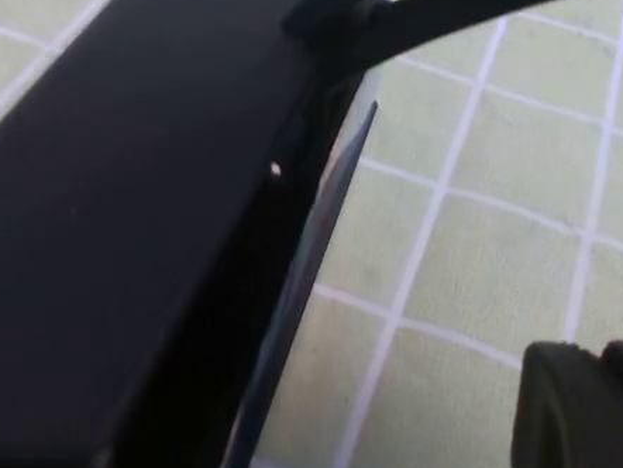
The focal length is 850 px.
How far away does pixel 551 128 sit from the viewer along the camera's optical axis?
0.25 metres

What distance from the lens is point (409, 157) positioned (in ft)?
0.76

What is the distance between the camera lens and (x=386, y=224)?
215 mm

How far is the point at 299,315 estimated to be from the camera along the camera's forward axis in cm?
19.2

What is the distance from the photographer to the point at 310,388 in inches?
7.11

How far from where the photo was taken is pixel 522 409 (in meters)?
0.11

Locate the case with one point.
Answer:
(75, 202)

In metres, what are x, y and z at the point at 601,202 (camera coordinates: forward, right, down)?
(0.230, 0.076, -0.008)

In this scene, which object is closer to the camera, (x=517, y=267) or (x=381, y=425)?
(x=381, y=425)

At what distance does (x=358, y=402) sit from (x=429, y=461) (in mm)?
18

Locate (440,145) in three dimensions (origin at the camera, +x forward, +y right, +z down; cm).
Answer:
(23.7, 3.5, -2.4)

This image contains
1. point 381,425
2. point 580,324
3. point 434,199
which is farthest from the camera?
point 434,199

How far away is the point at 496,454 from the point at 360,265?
54 mm

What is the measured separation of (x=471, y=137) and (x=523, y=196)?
0.02 m

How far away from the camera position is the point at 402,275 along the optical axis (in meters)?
0.20

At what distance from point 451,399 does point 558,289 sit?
0.04 m

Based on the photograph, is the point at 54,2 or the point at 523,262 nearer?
the point at 523,262

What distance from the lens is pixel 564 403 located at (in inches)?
3.58
